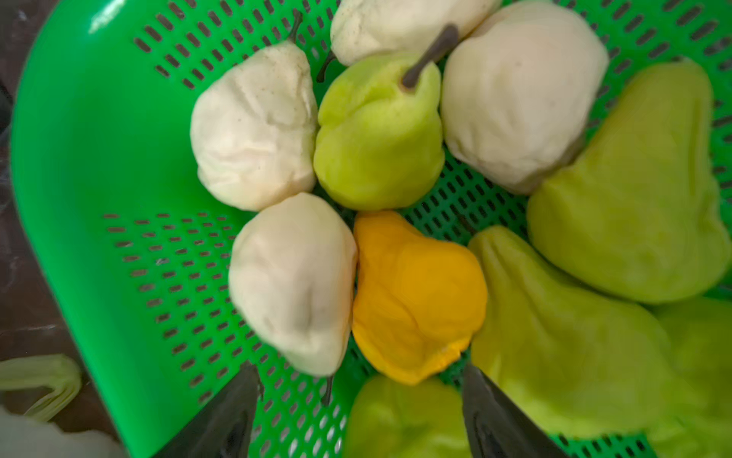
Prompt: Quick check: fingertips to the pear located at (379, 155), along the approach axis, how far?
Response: Approx. 5.7cm.

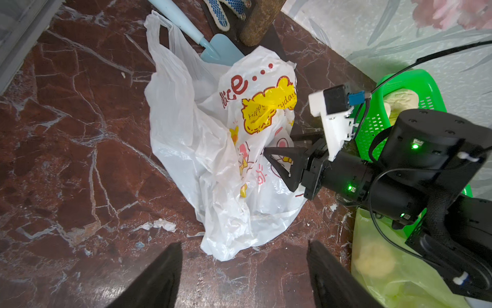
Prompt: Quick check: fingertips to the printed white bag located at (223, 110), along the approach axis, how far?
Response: Approx. 17.4cm.

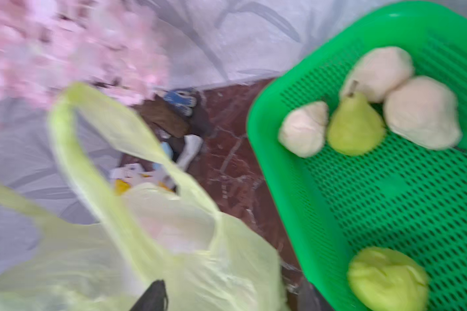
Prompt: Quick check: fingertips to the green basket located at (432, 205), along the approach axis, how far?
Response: Approx. 16.3cm.

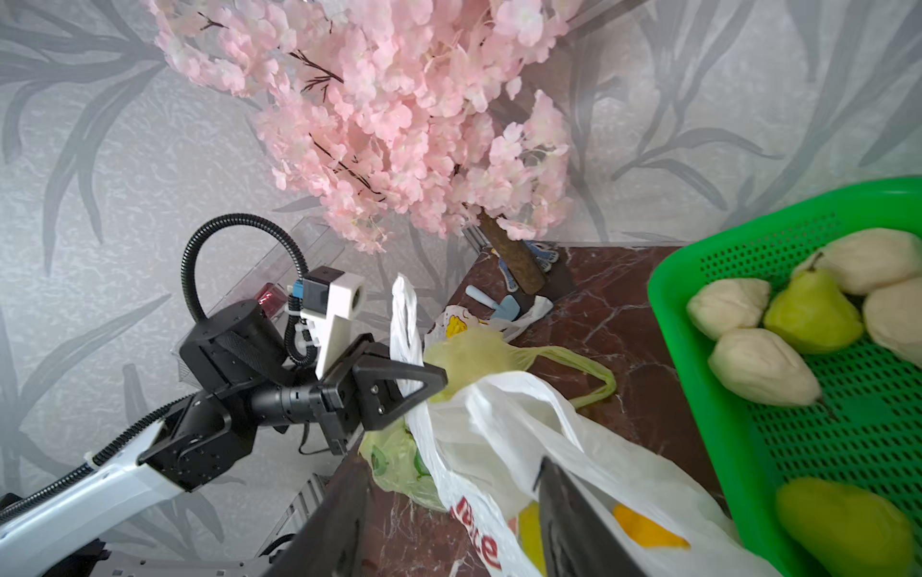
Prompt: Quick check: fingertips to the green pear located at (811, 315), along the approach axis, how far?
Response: Approx. 23.0cm.

